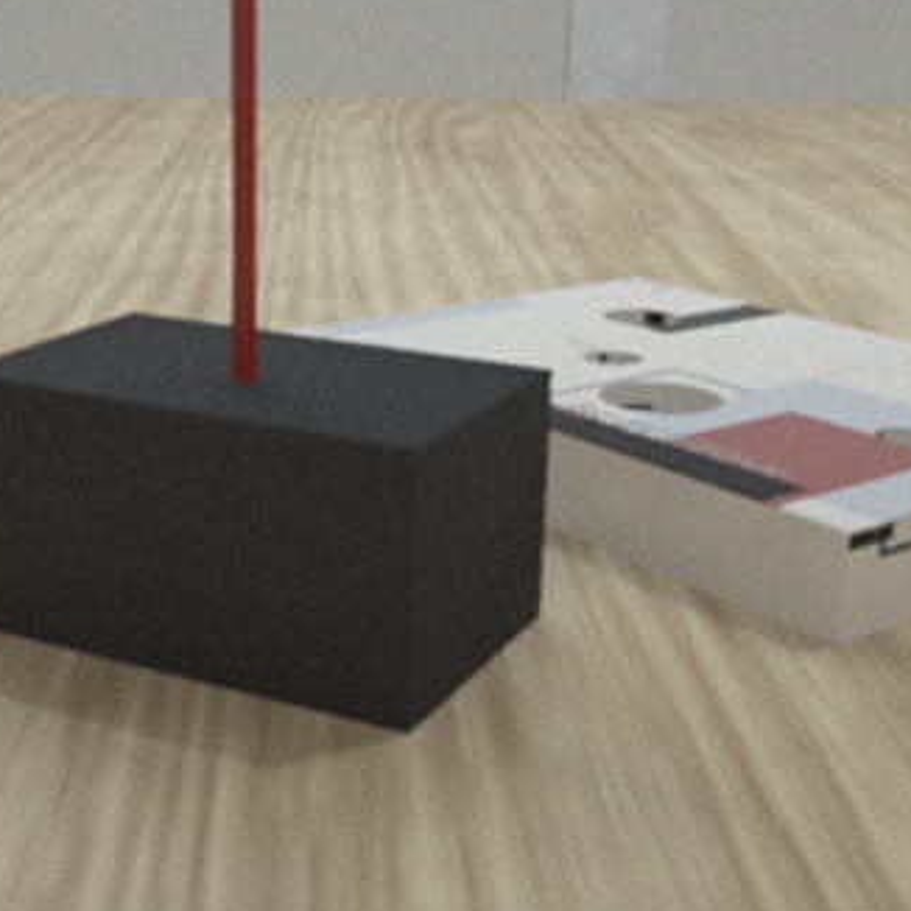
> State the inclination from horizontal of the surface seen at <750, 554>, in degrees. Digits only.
90
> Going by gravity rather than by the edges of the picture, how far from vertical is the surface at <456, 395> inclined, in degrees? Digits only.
90
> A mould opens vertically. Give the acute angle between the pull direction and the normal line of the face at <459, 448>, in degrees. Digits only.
90
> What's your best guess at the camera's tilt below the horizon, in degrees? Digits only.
17
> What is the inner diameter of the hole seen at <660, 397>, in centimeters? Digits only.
2.8
